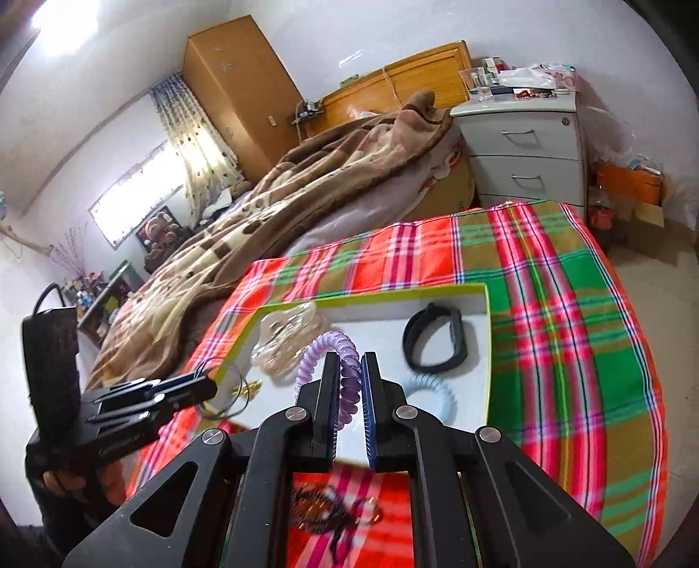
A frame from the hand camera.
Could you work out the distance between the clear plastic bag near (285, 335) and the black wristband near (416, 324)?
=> 5.1 in
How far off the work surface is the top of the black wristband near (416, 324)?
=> 0.7 in
